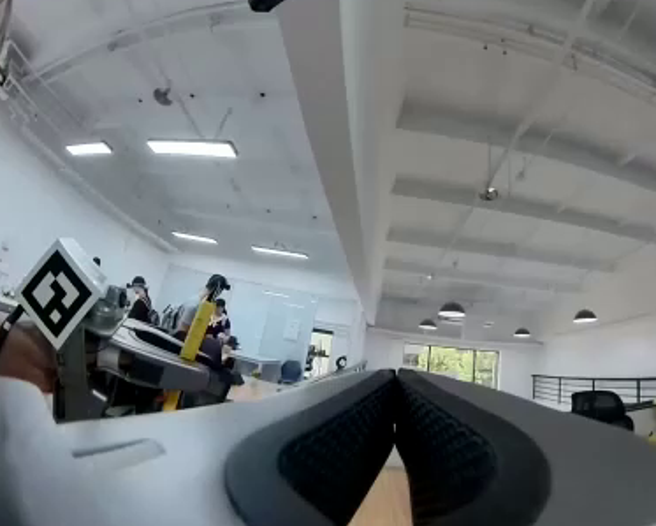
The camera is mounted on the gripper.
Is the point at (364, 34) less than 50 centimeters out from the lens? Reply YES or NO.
NO

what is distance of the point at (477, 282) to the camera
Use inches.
227 inches

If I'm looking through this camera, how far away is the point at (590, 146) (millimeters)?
1963 millimeters

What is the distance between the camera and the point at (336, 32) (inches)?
29 inches

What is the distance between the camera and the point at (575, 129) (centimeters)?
187 centimeters

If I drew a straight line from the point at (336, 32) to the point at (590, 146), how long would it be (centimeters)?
330 centimeters

